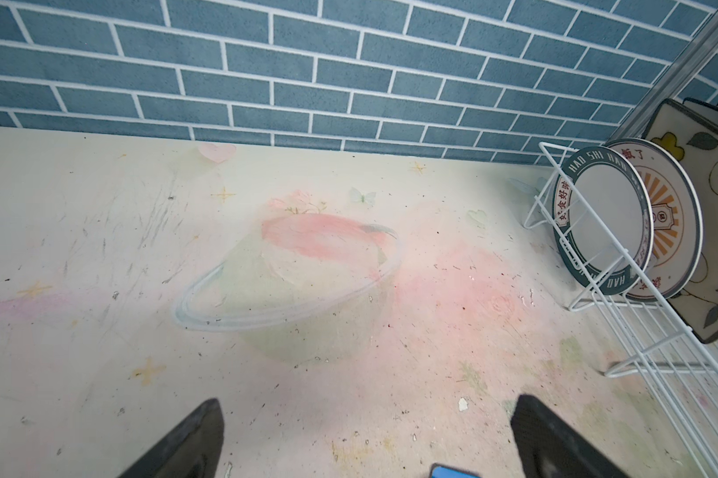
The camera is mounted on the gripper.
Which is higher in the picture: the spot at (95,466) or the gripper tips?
the gripper tips

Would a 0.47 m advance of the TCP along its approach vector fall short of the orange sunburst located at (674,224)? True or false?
false

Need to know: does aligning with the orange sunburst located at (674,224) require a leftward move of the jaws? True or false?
false

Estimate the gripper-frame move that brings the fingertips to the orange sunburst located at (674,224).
0.343 m to the right, 0.045 m down and 0.234 m forward

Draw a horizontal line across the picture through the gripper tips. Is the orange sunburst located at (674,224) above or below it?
above

